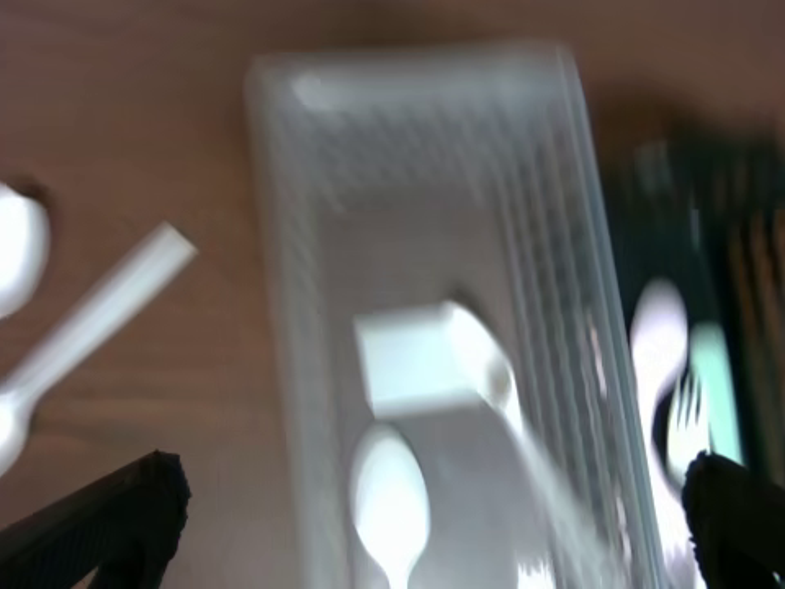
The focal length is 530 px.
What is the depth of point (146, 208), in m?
0.263
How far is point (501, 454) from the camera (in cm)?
27.8
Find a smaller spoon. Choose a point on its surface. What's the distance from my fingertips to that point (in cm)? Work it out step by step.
Where the fingertips would meet: pixel (424, 483), depth ≈ 9.5 cm
Smaller spoon: pixel (390, 496), depth ≈ 26.5 cm
Ahead = object depth - fingertip depth = 26.5 - 9.5 = 17.0 cm
Right of the fingertips ≈ -1.9 cm
Down from the fingertips ≈ 6.7 cm
Straight-line distance = √(ahead² + right² + down²) = √(17.0² + (-1.9)² + 6.7²) = 18.4 cm
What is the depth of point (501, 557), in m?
0.272
